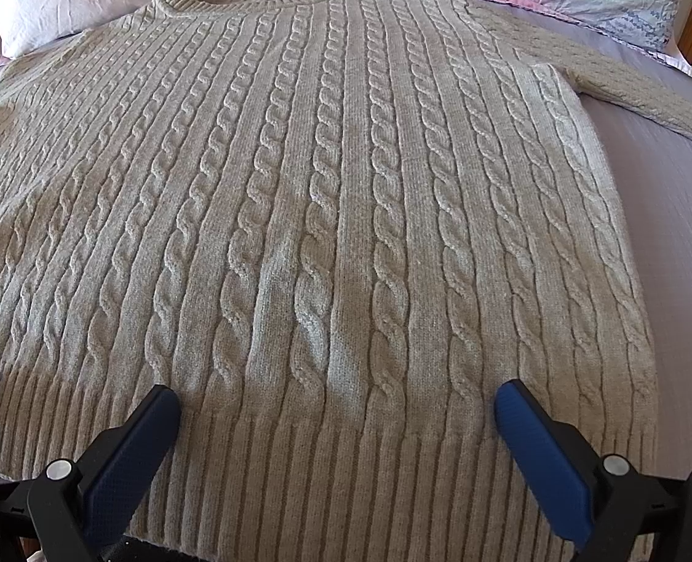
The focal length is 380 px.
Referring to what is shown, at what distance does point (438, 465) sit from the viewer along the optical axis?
0.095 meters

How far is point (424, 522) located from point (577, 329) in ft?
0.265

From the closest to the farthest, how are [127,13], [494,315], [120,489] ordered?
1. [120,489]
2. [494,315]
3. [127,13]

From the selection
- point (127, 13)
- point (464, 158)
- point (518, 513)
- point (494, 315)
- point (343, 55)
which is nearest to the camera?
point (518, 513)

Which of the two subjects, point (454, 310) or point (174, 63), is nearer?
point (454, 310)

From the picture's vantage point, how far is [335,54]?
19.8 centimetres

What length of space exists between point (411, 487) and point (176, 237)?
115 mm

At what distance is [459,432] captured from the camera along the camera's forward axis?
0.326ft

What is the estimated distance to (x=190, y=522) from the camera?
0.084 meters

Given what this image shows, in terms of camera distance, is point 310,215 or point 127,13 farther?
point 127,13

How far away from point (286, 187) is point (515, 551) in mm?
148

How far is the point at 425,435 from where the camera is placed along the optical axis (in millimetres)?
99

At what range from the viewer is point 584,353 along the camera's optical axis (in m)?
0.108

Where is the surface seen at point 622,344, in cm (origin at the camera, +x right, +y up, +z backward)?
(10.0, -2.2, -10.9)

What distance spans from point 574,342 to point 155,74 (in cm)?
26.8

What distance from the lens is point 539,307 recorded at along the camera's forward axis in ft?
0.385

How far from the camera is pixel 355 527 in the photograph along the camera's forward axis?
3.40 inches

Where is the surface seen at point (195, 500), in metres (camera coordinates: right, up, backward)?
(-0.042, -0.062, -0.088)

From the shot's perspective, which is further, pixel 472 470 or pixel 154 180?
pixel 154 180

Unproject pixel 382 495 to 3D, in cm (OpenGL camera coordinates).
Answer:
(1.0, -5.8, -9.1)

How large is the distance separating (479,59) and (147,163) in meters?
0.203

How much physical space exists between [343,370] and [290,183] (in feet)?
0.249

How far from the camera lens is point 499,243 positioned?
13.1cm
